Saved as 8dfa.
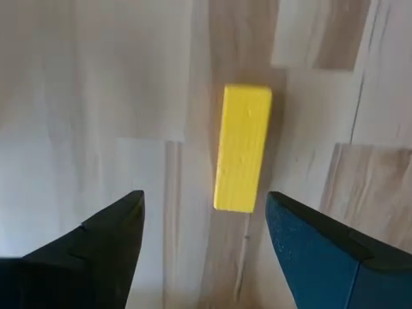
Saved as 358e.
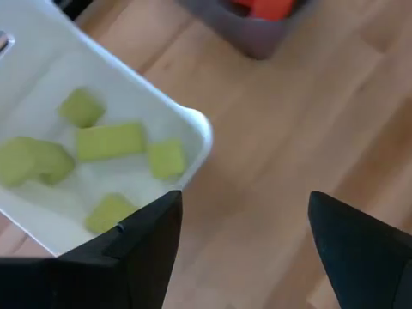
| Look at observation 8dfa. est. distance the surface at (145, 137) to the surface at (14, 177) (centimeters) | 10 |
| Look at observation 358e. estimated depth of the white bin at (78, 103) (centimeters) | 28 |
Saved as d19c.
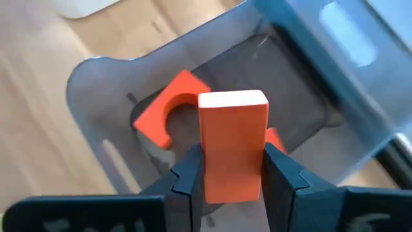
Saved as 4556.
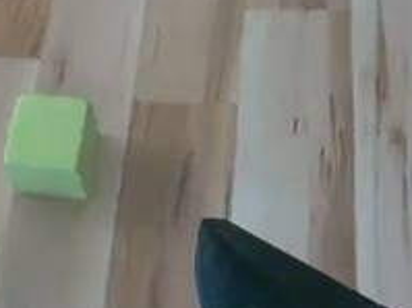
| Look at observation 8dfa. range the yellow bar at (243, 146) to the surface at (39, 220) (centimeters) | 15 |
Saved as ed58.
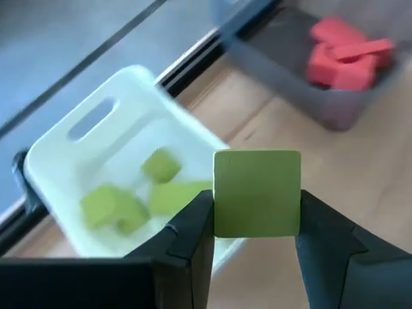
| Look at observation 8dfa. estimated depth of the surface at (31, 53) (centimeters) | 15 |
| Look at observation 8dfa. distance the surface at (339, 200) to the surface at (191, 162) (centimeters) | 9 |
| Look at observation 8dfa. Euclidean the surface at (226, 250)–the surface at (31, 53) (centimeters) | 17 |
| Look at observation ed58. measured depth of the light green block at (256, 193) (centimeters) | 9 |
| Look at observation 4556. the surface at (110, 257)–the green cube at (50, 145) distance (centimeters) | 5 |
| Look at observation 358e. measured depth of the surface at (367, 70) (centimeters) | 28 |
